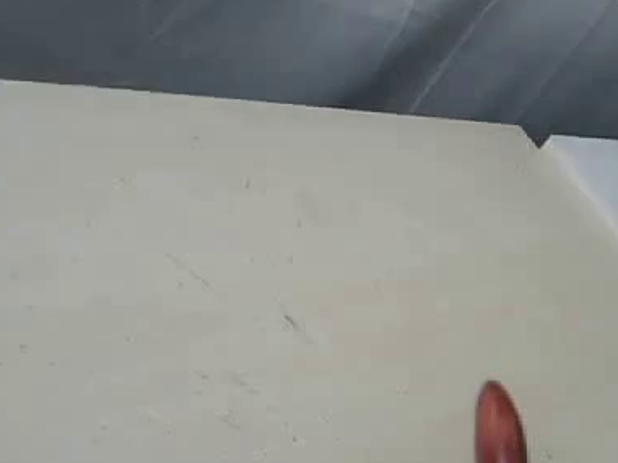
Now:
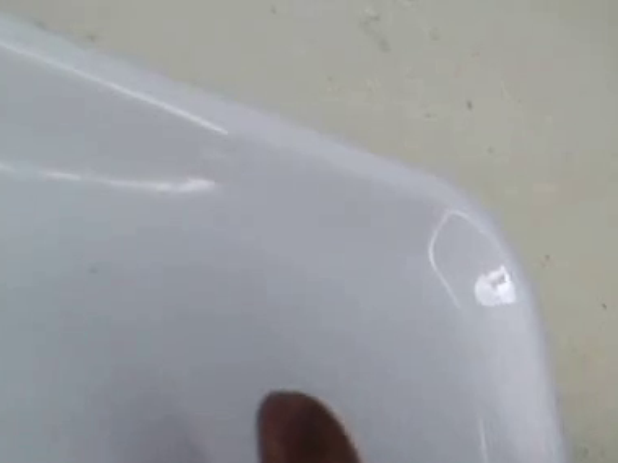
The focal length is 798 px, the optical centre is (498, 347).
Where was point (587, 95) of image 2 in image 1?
[370, 408]
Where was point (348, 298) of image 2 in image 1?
out of view
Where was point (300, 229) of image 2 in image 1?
out of view
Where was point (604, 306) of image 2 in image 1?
out of view
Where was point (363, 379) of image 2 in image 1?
out of view
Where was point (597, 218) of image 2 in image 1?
out of view
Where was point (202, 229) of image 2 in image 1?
out of view
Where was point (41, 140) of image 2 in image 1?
out of view
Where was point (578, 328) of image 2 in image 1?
out of view
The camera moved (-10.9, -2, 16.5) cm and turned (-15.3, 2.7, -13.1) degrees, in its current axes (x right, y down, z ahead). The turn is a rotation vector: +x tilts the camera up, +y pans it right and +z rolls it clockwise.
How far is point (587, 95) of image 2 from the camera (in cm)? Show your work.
Match in image 1: (370, 408)
Lens distortion: small
With the camera's turn undone = (370, 408) rotated by (15.3, -2.7, 13.1) degrees = (342, 158)
Parallax in x = 342 - 587 = -245 px
Pixels from centre = 342 - 498 = -156 px
Depth = (focal length * move right - pixels from centre * move ahead) / parallax = (798 * (-10.9) - (-156) * 16.5) / (-245) = (-8698.2 - (-2574)) / (-245) = -6124.2 / (-245) = 25.0 cm
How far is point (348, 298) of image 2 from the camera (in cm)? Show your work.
Match in image 1: out of view, so can't triangulate
Depth by eye ~ 14.9 cm
